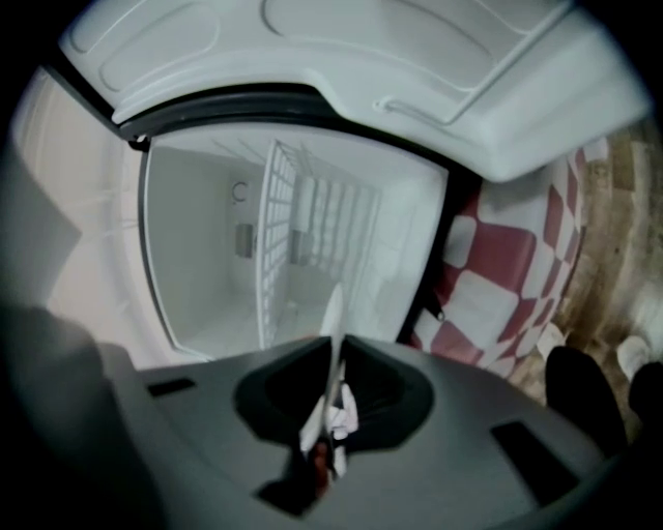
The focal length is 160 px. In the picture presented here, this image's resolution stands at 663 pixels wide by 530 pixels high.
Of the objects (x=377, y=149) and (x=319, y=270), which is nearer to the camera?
(x=377, y=149)

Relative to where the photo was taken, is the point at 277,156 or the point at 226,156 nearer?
the point at 277,156

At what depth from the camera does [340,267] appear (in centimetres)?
39.6

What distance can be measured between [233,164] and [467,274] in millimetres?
423

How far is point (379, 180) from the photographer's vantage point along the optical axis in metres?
0.247

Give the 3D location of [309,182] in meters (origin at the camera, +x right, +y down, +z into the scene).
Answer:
(-0.055, -0.176, 0.323)

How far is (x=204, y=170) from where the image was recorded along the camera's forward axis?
218 millimetres

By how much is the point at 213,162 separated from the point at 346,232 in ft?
1.034

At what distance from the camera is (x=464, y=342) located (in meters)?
0.147

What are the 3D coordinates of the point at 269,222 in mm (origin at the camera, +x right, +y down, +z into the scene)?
(-83, -52, 191)

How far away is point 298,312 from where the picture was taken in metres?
0.403

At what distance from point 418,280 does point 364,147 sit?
0.180m

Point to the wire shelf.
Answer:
(280, 238)

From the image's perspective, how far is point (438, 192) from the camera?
16.5 centimetres

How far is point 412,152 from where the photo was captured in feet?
0.470

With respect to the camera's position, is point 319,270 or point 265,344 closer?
point 265,344

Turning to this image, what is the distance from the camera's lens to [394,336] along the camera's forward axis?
0.229 metres

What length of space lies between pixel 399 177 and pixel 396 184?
0.038 metres
